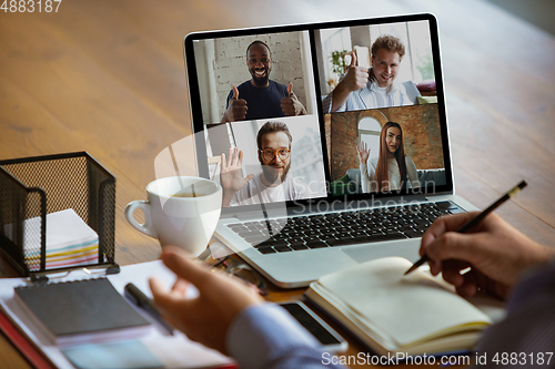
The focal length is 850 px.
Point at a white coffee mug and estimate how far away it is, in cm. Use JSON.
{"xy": [180, 212], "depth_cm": 94.6}
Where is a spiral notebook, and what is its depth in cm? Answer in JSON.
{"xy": [81, 311], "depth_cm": 81.3}
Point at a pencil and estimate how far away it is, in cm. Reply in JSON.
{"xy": [475, 219], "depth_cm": 87.1}
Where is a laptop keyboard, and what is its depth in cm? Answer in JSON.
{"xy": [341, 228], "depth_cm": 104.2}
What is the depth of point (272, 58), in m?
1.115
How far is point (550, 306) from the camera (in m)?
0.635
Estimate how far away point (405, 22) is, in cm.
114.8
